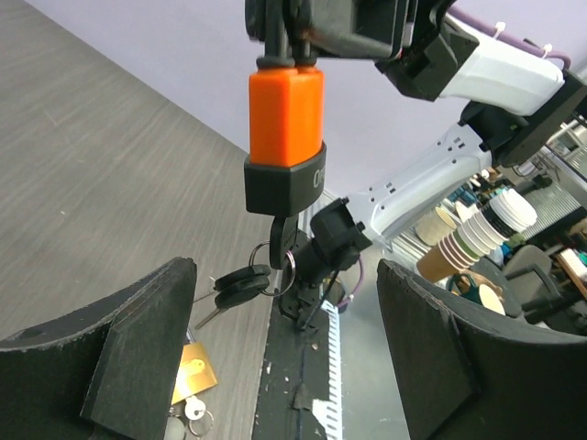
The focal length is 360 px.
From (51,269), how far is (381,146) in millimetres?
652

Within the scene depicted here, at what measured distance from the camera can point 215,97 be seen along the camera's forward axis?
735 millimetres

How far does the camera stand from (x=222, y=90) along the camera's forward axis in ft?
2.380

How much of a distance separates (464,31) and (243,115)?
544 mm

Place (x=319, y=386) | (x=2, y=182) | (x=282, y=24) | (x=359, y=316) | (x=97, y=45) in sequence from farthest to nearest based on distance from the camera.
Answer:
(x=97, y=45), (x=359, y=316), (x=319, y=386), (x=2, y=182), (x=282, y=24)

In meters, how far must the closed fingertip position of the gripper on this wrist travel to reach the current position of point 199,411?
0.284

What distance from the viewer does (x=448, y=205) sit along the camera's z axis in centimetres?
128.7

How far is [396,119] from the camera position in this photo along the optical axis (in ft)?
2.470

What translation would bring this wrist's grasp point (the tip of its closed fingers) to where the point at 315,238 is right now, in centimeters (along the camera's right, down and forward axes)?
(3.6, 0.7, 39.0)

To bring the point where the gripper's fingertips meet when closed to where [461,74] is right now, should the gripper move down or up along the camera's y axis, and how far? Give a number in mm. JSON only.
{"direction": "up", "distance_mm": 146}

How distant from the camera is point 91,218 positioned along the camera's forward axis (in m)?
0.429

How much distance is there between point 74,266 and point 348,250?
1.107ft

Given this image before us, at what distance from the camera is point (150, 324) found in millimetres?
100

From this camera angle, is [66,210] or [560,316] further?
[560,316]

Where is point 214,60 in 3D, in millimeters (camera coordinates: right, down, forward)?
(-155, -312, 693)

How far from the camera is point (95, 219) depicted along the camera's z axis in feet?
1.418

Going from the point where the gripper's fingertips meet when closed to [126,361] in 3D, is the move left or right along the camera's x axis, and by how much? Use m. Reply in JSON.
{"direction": "left", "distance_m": 0.037}

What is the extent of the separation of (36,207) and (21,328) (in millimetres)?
143

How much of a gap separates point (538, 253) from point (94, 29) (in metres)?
2.506

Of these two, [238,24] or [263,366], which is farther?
[238,24]

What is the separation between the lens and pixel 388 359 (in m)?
0.609

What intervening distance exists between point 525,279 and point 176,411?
1812 millimetres

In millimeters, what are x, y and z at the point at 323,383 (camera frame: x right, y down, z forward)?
(39, 219, 486)

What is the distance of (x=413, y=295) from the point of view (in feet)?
0.348

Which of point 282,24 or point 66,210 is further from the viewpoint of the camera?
point 66,210

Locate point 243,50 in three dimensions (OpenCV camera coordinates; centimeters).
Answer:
(-9.6, -32.4, 67.9)

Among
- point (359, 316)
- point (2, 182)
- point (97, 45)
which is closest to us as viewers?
point (2, 182)
